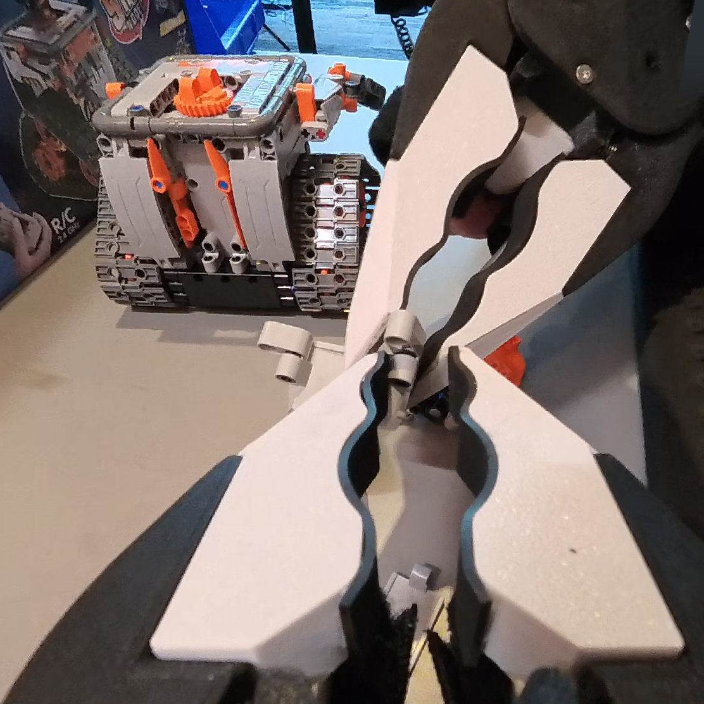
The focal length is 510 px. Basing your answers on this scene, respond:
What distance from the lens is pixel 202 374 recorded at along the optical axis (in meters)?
0.307

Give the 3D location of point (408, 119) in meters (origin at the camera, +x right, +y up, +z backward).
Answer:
(0.018, 0.065, -0.152)

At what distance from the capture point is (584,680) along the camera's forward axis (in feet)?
0.178

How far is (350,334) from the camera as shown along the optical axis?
15.5 centimetres

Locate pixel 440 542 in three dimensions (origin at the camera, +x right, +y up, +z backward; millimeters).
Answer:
(40, -85, -215)

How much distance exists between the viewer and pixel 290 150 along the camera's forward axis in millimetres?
287

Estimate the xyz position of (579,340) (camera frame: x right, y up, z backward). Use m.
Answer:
(0.139, 0.006, -0.295)

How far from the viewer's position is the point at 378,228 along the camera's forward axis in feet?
0.505

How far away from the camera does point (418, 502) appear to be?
230 millimetres

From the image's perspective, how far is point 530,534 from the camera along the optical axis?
7.2cm

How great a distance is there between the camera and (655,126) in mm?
154

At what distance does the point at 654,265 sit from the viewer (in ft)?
1.013
